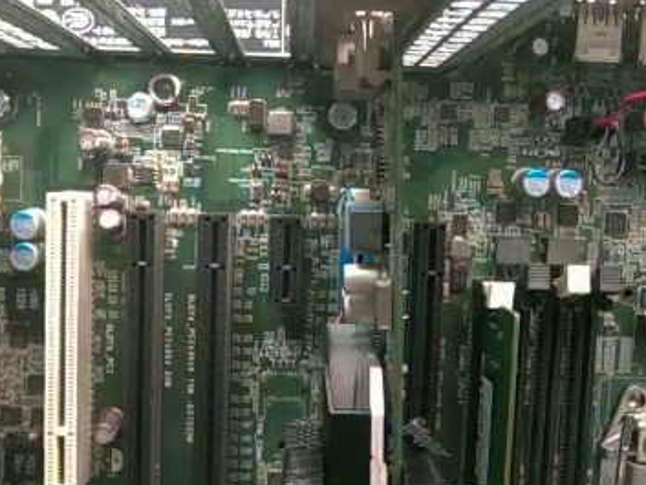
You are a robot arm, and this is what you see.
Point to the green motherboard.
x=236, y=324
If I drew a straight line from pixel x=92, y=324 to pixel x=150, y=189, how long would it be? A rough figure will do. Don't use digits.
Four centimetres.
please estimate depth for pixel x=194, y=471
A rough figure will do. Don't use digits.
Twenty-two centimetres.
